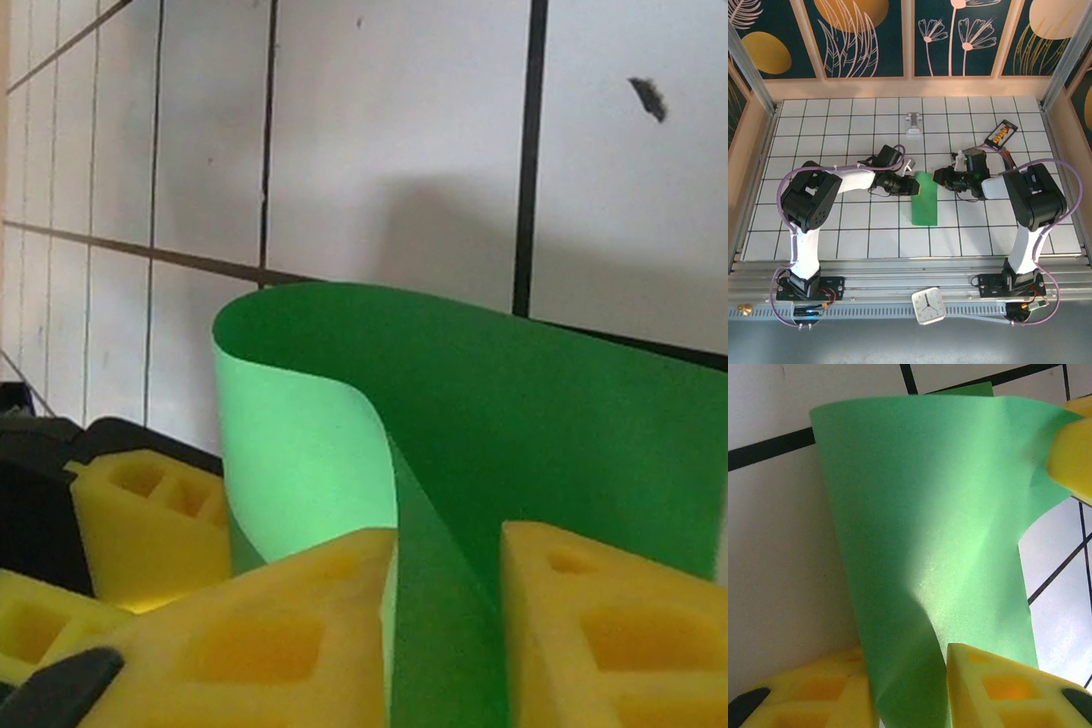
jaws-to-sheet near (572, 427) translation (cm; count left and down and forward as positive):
-1.7, -0.5, 2.0
